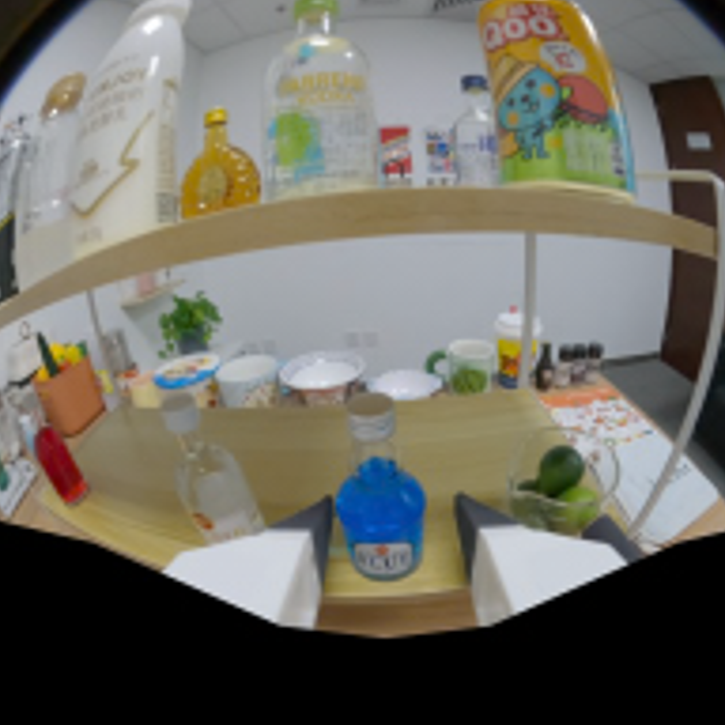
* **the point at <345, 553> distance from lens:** 0.163m
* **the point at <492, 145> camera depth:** 0.154m
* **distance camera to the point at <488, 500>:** 0.186m
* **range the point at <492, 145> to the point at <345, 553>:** 0.253m
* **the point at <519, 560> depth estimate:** 0.069m
